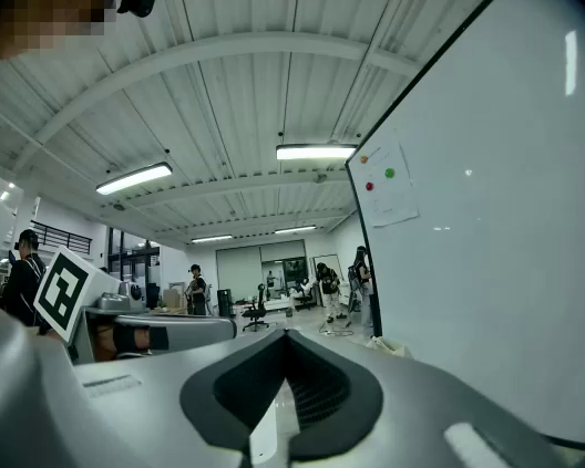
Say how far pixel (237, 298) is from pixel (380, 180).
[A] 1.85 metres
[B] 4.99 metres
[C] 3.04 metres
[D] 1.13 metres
B
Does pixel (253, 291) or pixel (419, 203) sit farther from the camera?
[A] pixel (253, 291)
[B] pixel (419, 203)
A
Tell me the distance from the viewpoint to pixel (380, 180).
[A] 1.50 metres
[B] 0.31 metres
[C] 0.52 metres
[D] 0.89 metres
C
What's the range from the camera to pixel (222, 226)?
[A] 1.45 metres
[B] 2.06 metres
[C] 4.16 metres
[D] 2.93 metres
C
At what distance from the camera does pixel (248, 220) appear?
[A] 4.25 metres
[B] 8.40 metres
A
